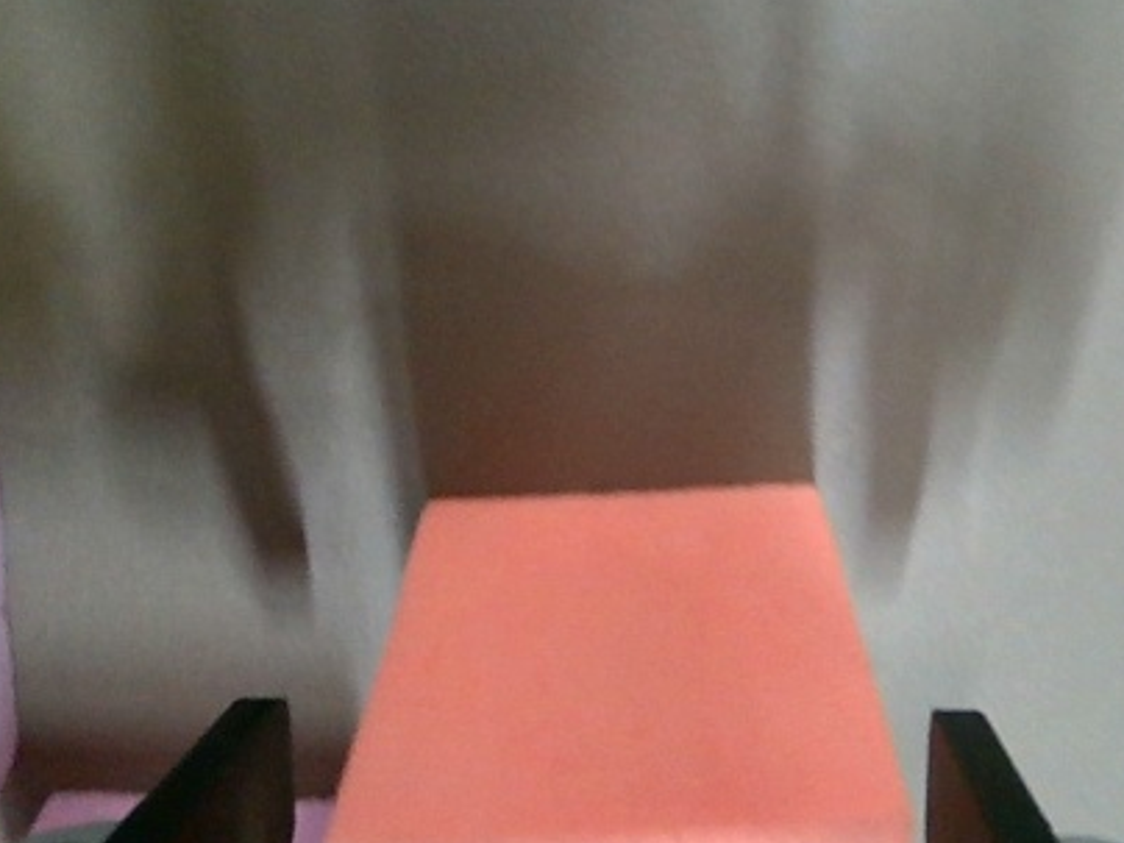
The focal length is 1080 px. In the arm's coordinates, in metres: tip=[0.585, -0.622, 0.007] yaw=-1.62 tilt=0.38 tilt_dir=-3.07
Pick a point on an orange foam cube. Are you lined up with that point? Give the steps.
Orange foam cube: pixel (616, 749)
Going straight down, the gripper lands at: (611, 691)
Offset right in the image ≈ 0.002 m
Offset up in the image ≈ 0.040 m, ignoring height (the point only appears below the landing spot because of the viewpoint)
Image right, in the arm's axes = (cos(yaw), sin(yaw)) = (cos(-1.62), sin(-1.62)) = (-0.049, -0.999)
Image up, in the arm's axes = (-sin(yaw), cos(yaw)) = (0.999, -0.049)
Move = offset right × image right + offset up × image up = 0.002 × (-0.049, -0.999) + 0.040 × (0.999, -0.049) = (0.040, -0.004) m
New position = tip + move = (0.585, -0.622) + (0.040, -0.004) = (0.625, -0.626) m
Distance to move = √(0.040² + (-0.004)²) = 0.040 m
Lined up (within 0.02 m)? 0.040 ≥ 0.02, so no
